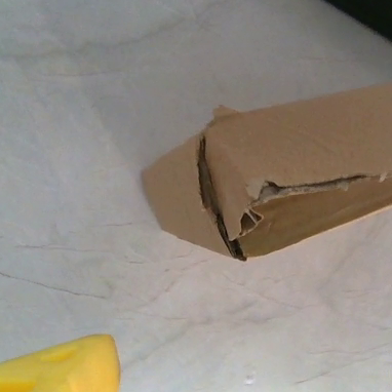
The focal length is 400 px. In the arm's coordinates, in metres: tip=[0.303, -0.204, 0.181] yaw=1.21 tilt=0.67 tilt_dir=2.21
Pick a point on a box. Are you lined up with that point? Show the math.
Box: at (374, 152)
Spot straight below the gripper: (153, 288)
Error right in the picture: about 0.039 m
Error up in the picture: about 0.052 m
Picture right, in the arm's axes = (cos(yaw), sin(yaw)) = (cos(1.21), sin(1.21)) = (0.353, 0.936)
Picture up, in the arm's axes = (-sin(yaw), cos(yaw)) = (-0.936, 0.353)
Move = error right * picture right + error up * picture up = 0.039 * (0.353, 0.936) + 0.052 * (-0.936, 0.353) = (-0.035, 0.055) m
Target = tip + move = (0.303, -0.204) + (-0.035, 0.055) = (0.268, -0.149) m
Length of the move = sqrt((-0.035)^2 + 0.055^2) = 0.065 m
Lined up (within 0.02 m)? 0.065 >= 0.02, so no
